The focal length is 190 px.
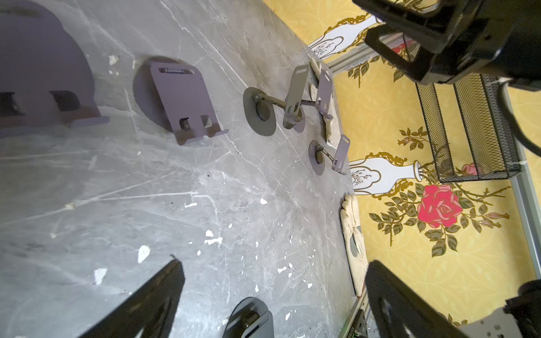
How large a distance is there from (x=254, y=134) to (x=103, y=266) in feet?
0.75

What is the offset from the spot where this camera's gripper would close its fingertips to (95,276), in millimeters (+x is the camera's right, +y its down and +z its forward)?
(-133, 29, 47)

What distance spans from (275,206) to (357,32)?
2.018 ft

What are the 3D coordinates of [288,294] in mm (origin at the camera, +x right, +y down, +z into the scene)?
(27, 198, 306)

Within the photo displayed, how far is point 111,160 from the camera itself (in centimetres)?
16.2

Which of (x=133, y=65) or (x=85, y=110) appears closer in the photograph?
(x=85, y=110)

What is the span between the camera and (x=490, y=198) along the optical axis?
0.53m

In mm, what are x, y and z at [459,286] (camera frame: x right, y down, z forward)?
(566, 345, 567)

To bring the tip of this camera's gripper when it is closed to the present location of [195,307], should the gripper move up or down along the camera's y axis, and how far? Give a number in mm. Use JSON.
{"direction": "down", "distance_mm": 87}

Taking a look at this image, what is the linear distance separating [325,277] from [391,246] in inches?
15.74

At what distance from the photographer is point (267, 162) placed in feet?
1.07

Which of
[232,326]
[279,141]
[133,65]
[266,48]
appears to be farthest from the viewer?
[266,48]

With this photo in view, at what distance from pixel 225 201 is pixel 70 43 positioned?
0.19 metres

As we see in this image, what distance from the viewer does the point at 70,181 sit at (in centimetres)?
14.1

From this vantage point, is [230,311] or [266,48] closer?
[230,311]

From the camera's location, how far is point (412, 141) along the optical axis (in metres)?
0.63

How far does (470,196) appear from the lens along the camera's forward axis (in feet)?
1.81

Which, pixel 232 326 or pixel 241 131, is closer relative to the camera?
pixel 232 326

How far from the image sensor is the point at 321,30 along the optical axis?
57.6 centimetres

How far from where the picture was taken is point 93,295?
0.458ft

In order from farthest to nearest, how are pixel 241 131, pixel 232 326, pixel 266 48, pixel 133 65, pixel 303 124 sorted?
pixel 303 124 > pixel 266 48 > pixel 241 131 > pixel 232 326 > pixel 133 65

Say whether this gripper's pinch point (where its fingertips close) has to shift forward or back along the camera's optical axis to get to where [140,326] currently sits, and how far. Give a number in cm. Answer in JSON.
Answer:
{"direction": "back", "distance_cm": 2.5}

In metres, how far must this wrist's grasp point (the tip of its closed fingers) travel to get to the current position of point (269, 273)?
0.21

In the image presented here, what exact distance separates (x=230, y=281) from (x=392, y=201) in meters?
0.64

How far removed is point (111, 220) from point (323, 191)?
41.8 cm

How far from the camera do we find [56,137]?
0.14m

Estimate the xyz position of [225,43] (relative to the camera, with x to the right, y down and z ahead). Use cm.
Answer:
(-7.2, -17.7, 29.7)
